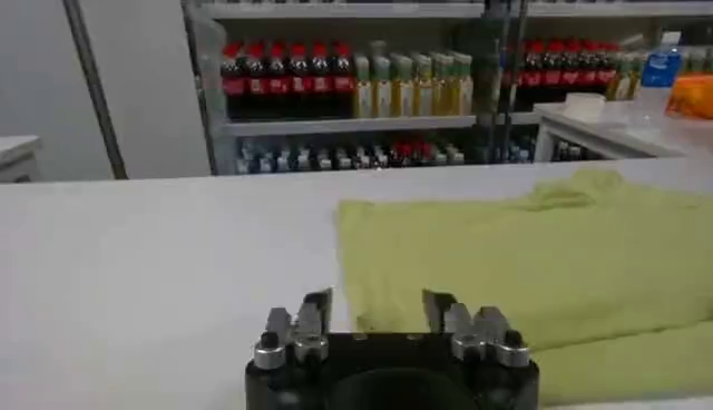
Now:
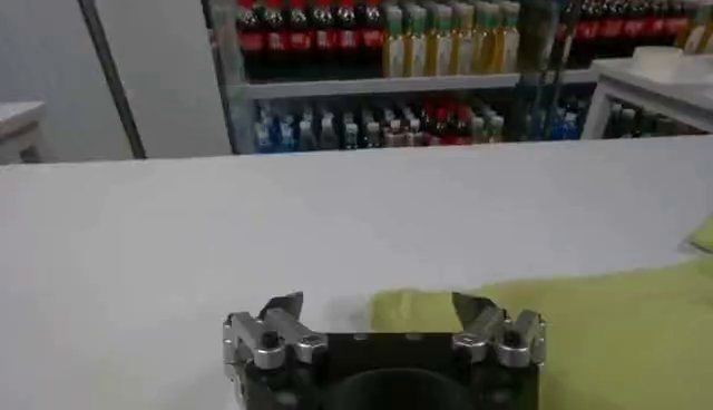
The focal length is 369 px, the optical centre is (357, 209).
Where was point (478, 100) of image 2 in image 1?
[441, 139]
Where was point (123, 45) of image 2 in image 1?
[115, 88]
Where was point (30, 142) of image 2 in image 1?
[24, 171]
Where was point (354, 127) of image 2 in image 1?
[328, 162]
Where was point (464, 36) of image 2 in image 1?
[424, 83]
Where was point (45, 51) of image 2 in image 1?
[40, 93]
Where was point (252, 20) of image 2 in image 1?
[235, 68]
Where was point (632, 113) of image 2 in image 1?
[577, 150]
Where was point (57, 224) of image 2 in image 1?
[55, 227]
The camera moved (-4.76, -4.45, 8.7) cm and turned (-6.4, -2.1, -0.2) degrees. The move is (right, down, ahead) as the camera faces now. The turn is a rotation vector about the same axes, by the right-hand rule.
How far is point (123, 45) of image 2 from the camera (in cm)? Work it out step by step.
Match in image 1: (115, 88)
Lens distortion: small
Without the rotation = (115, 88) rotated by (6.4, 2.1, 0.2) degrees = (124, 43)
Disparity in y = 43 - 45 = -2 px, too small to triangulate
Estimated depth ≈ 157.7 cm
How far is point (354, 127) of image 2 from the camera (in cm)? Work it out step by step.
Match in image 1: (328, 162)
Lens distortion: small
Without the rotation = (328, 162) rotated by (6.4, 2.1, 0.2) degrees = (341, 119)
Disparity in x = 341 - 354 = -13 px
Pixels from centre = 341 - 357 = -16 px
Depth = (focal length * move right - pixels from centre * move ahead) / disparity = (369 * (-4.76) - (-16) * 8.7) / (-13) = (-1756.44 - (-139.2)) / (-13) = -1617.24 / (-13) = 124.4 cm
